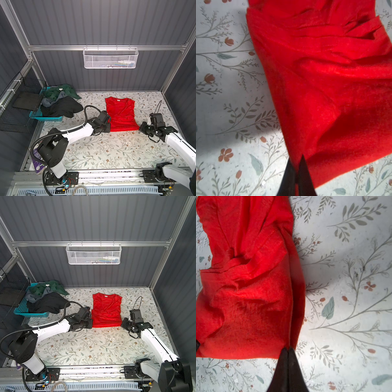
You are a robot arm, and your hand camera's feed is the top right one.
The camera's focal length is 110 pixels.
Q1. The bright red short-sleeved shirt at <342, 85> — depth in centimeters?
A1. 16.4 cm.

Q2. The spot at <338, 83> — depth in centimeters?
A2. 16.4 cm.

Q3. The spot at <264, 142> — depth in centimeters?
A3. 15.5 cm.

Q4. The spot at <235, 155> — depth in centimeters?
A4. 14.5 cm.

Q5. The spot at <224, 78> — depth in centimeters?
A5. 14.8 cm.

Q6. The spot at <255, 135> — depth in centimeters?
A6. 15.3 cm.

